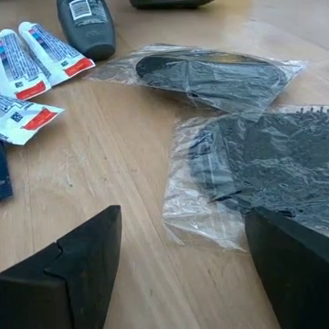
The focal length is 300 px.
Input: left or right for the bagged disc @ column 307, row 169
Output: right
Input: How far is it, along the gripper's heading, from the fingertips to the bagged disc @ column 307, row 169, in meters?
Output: 0.026 m
